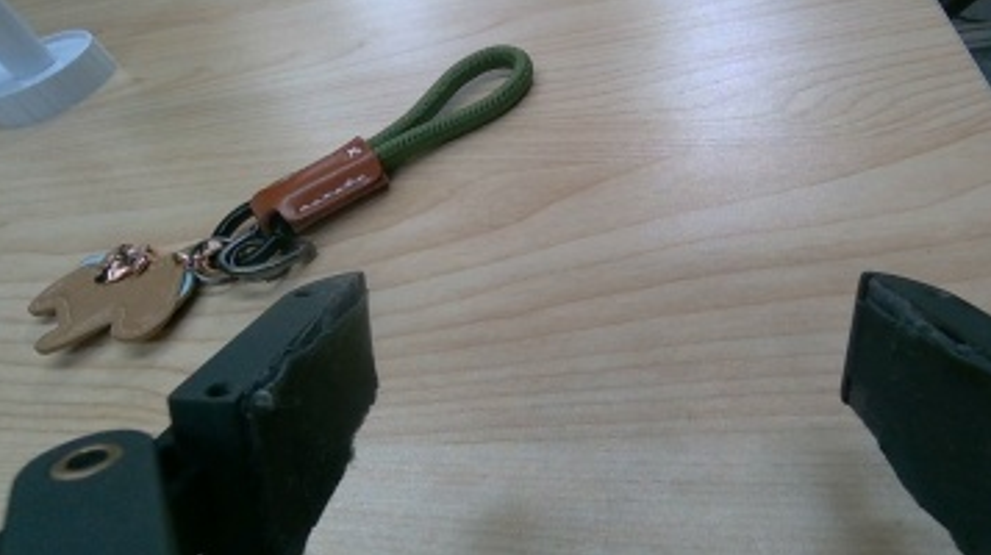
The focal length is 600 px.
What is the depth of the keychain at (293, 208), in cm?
18.1
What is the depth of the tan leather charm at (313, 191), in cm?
17.6
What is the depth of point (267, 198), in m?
0.180
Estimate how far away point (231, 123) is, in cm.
24.0
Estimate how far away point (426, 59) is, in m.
0.240
